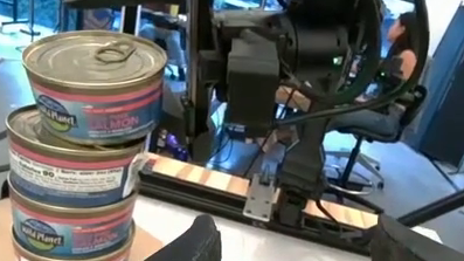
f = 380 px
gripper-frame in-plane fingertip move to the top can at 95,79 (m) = left: 0.103 and up: 0.032
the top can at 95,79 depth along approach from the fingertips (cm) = 12.0
